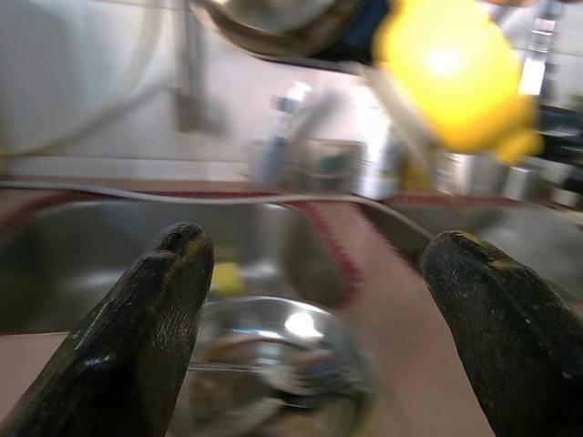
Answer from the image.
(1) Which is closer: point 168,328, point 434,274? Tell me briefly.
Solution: For point 168,328 versus point 434,274, closer to the camera is point 168,328.
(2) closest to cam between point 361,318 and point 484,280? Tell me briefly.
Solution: Out of point 361,318 and point 484,280, closest to the camera is point 484,280.
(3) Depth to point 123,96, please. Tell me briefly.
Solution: The estimated depth of point 123,96 from the camera is 59.6 cm.
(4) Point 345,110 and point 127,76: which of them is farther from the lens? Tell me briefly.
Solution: Between point 345,110 and point 127,76, the one lying at greater depth is point 345,110.
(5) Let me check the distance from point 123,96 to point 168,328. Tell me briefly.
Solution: Point 123,96 and point 168,328 are 62.2 cm apart.
